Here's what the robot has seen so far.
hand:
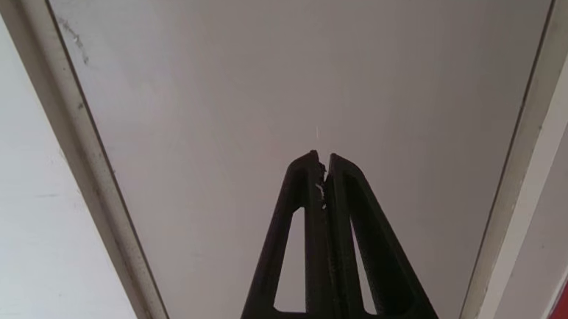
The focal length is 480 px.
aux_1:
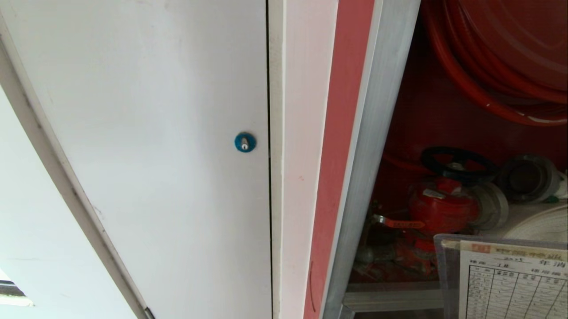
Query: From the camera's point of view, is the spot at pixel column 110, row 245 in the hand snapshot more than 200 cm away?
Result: Nope
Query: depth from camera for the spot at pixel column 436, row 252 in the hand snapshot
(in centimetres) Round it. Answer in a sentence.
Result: Looking through the camera, the spot at pixel column 436, row 252 in the hand snapshot is about 72 cm away.
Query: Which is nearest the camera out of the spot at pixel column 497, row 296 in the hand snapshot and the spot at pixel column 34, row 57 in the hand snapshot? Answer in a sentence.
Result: Comparing how far the spot at pixel column 497, row 296 in the hand snapshot and the spot at pixel column 34, row 57 in the hand snapshot are from the camera, the nearer is the spot at pixel column 34, row 57 in the hand snapshot.
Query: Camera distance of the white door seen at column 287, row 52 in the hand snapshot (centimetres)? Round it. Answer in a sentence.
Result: The camera is separated from the white door seen at column 287, row 52 in the hand snapshot by 52 cm.
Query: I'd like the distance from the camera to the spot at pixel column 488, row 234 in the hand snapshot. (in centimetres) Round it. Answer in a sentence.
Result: The spot at pixel column 488, row 234 in the hand snapshot sits 70 cm from the camera.
